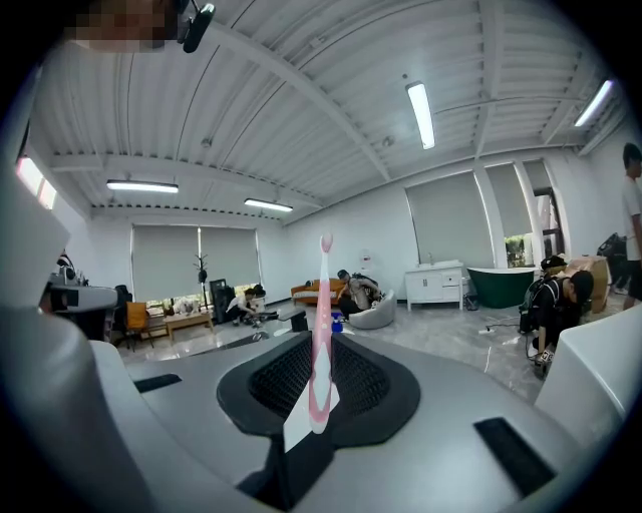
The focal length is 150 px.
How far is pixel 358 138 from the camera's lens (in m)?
1.686

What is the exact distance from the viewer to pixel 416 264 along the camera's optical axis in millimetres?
2828

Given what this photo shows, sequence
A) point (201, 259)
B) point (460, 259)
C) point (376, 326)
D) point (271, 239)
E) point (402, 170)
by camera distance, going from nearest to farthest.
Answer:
point (376, 326) < point (460, 259) < point (402, 170) < point (201, 259) < point (271, 239)

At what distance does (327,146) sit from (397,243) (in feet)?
7.820

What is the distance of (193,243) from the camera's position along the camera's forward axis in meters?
3.276

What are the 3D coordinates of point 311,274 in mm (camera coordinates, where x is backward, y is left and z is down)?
(-4642, 298, 469)

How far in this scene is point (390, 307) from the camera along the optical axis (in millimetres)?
2114

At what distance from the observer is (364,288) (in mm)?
2503

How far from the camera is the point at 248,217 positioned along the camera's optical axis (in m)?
4.353

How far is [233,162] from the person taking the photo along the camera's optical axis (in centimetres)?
198.1

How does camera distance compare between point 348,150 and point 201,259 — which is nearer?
point 348,150

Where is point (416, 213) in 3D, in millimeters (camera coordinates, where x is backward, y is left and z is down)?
(-2836, -2041, -963)

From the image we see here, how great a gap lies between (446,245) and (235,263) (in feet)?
17.383

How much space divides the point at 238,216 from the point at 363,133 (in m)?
3.921

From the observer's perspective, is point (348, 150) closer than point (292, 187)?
Yes

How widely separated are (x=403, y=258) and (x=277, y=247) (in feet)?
12.696

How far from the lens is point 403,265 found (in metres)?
3.031

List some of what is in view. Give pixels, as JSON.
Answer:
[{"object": "pink toothbrush", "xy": [322, 330]}]
